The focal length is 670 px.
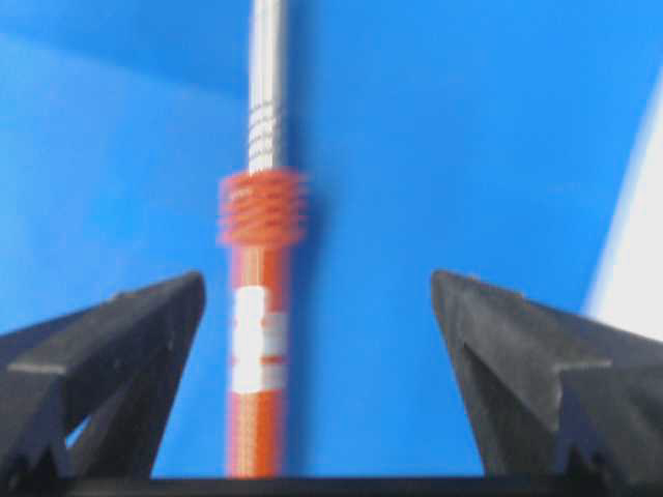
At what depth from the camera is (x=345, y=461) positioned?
0.731 ft

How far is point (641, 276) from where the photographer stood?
222 millimetres

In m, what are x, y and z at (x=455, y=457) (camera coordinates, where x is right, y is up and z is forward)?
(0.042, -0.065, 0.219)

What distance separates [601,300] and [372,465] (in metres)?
0.092

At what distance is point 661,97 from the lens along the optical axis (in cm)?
21.4

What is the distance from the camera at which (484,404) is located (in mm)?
131

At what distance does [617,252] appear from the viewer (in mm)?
216

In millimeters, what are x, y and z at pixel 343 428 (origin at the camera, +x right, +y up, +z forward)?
(5, -56, 223)

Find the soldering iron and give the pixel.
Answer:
(260, 343)

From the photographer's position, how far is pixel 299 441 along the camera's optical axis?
22.4cm

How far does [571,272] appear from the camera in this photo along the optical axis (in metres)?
0.216

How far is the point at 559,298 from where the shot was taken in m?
0.216
